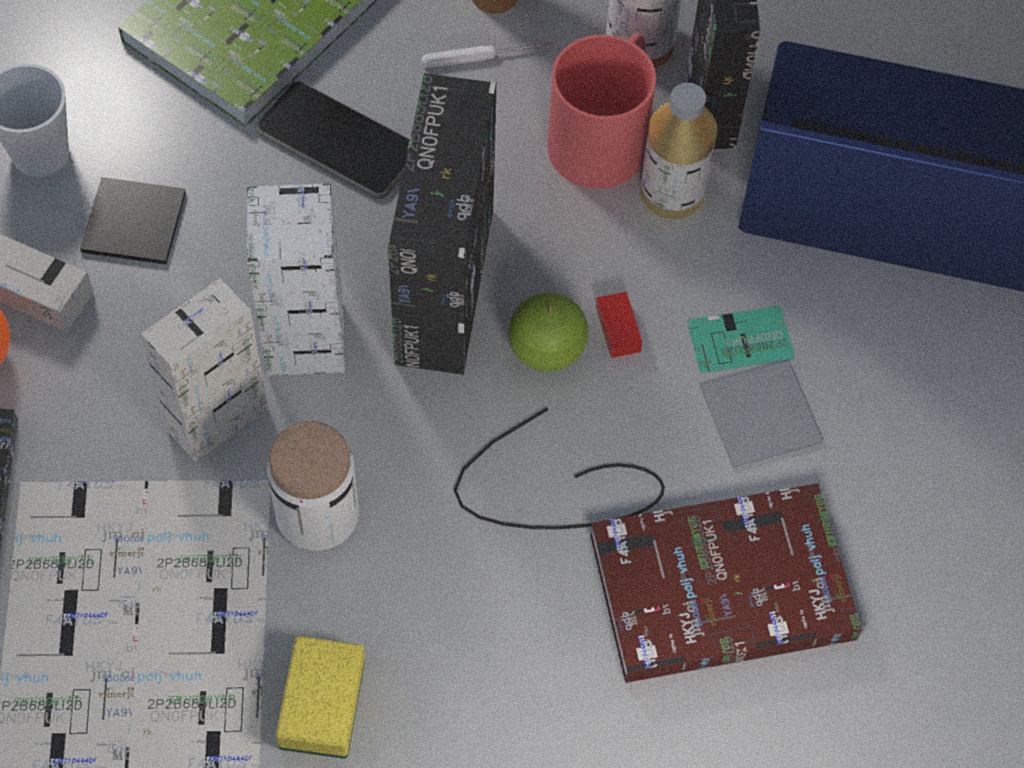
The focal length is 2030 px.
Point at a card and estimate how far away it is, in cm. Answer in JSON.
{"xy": [740, 339], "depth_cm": 179.3}
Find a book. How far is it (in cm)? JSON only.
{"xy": [723, 582], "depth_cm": 165.8}
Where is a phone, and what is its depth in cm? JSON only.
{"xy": [336, 139], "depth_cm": 187.5}
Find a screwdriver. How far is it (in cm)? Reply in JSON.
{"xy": [468, 55], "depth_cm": 192.0}
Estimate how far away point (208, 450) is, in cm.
172.6
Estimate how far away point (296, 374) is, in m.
1.766
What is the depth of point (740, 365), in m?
1.780
